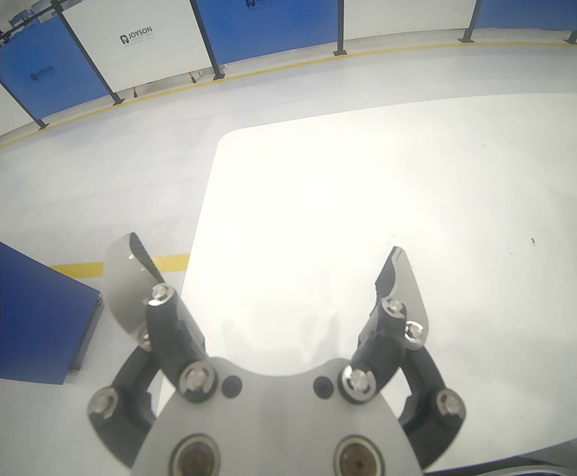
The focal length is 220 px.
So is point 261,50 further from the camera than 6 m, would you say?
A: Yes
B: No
B
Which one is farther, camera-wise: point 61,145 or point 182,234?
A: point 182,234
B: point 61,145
B
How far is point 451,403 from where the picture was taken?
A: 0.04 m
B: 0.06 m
B
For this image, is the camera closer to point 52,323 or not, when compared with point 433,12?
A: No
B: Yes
B
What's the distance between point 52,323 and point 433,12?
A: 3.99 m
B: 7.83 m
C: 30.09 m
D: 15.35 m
A
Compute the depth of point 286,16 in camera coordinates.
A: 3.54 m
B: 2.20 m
B
